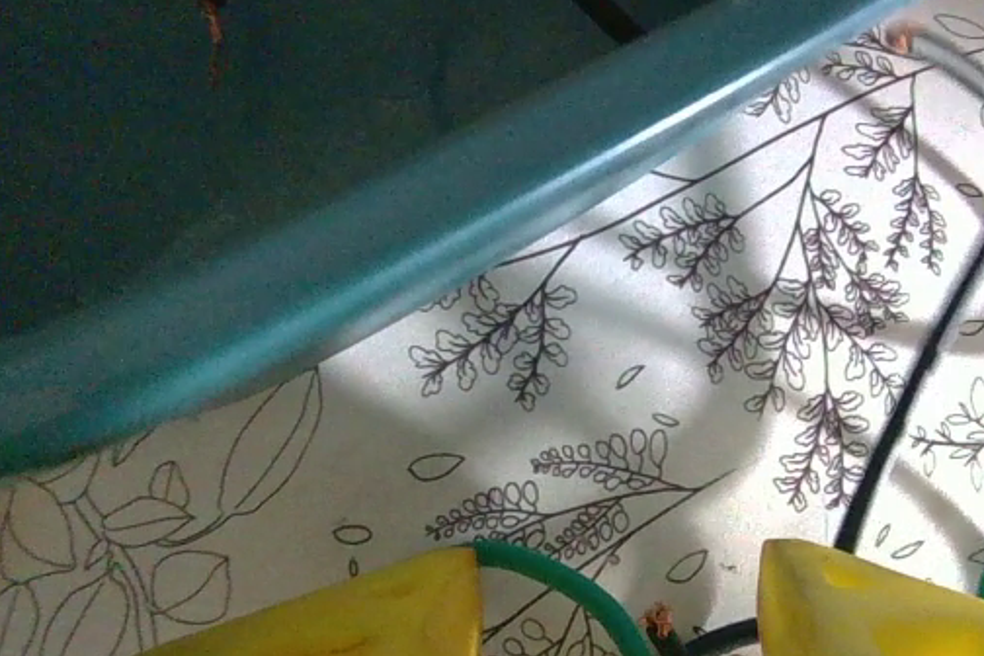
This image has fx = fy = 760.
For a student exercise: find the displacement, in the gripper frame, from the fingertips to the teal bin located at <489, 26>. 20 millimetres left, 60 millimetres up, 51 millimetres forward
